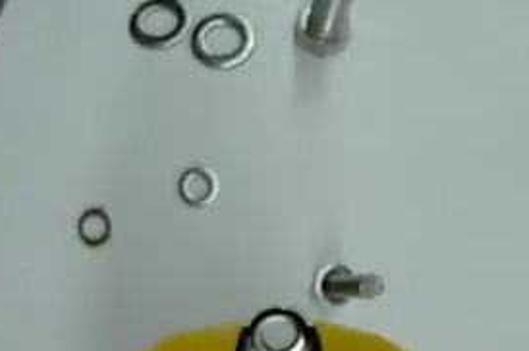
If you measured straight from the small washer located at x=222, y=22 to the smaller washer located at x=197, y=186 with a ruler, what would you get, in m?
0.096 m
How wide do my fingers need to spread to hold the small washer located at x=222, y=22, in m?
0.035 m
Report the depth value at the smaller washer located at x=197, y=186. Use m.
0.196 m
